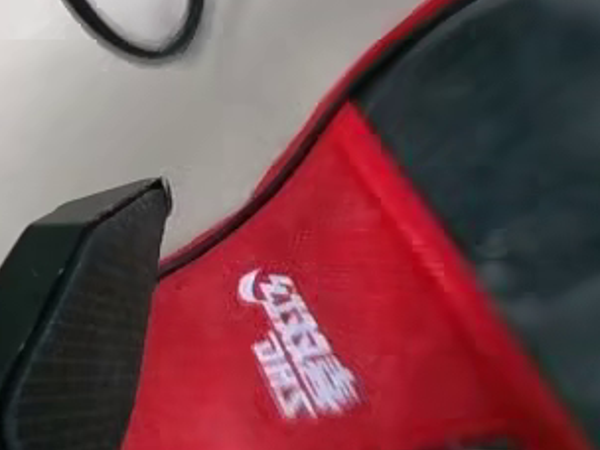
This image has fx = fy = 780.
Input: Please report the distance between the lens and the spot at [14, 352]. Use a full sentence.
Output: The spot at [14, 352] appears at a camera distance of 2.6 inches.
Input: Depth estimate for the white logo located at [300, 342], please. Use a full sentence.
Output: In camera coordinates, the white logo located at [300, 342] has a depth of 7.2 inches.
Input: What's the camera depth reading for the spot at [496, 273]? Use a full sentence.
Output: The camera is separated from the spot at [496, 273] by 7.1 inches.
Input: Is the spot at [2, 139] farther from the camera than the spot at [403, 271]? True or false?
Output: true
Input: is the spot at [233, 289] further away than 3.5 inches from cam
True or false?
Output: true
